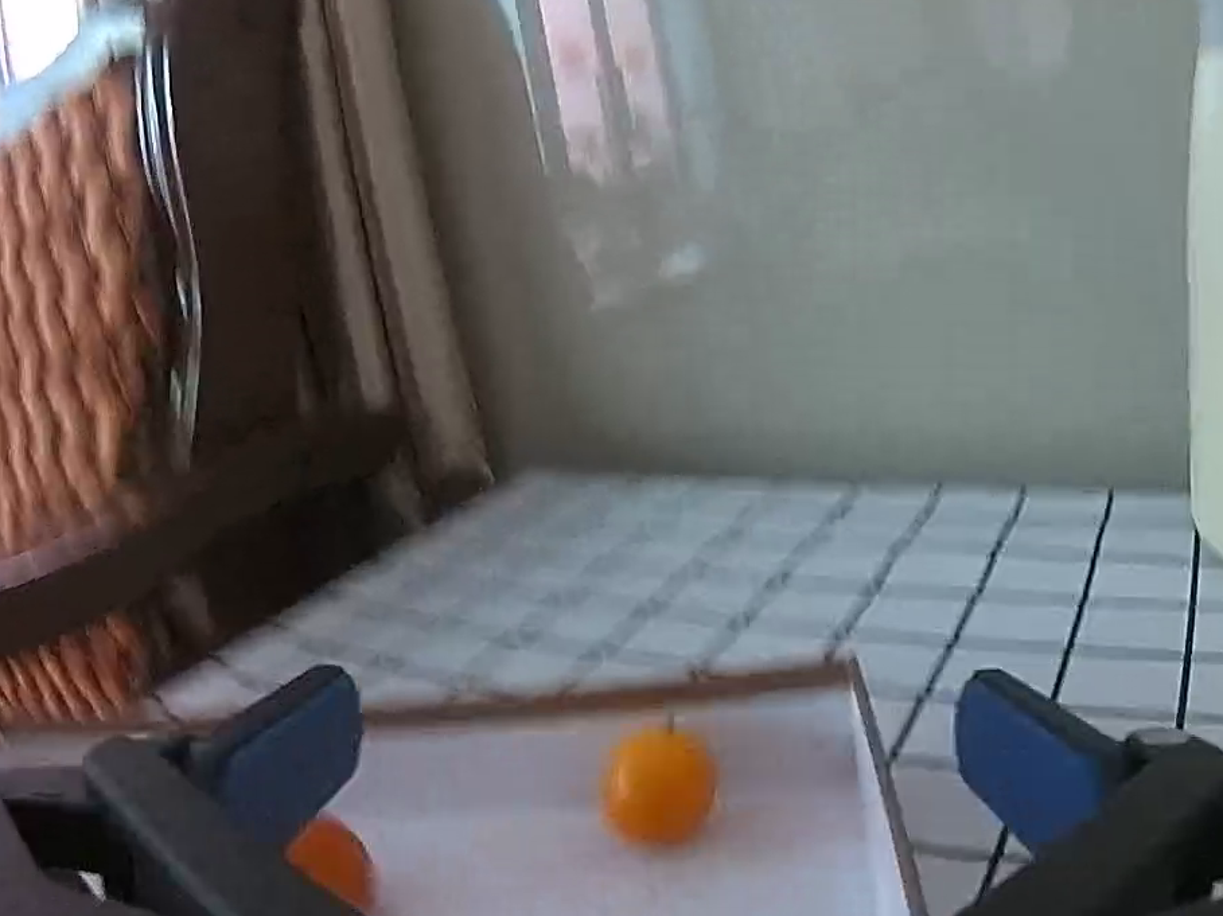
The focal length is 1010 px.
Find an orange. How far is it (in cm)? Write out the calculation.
Location: (658, 788)
Endpoints: (606, 777), (714, 793)
Span in pixels = √((714 − 606)² + (793 − 777)²) = 109 px
Real span ≈ 3.2 cm
Distance from the camera = focal length × real span ÷ span in pixels = 1010 × 3.2 ÷ 109 = 29.7 cm
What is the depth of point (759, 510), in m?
0.54
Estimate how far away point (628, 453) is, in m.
0.67
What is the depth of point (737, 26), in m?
0.54
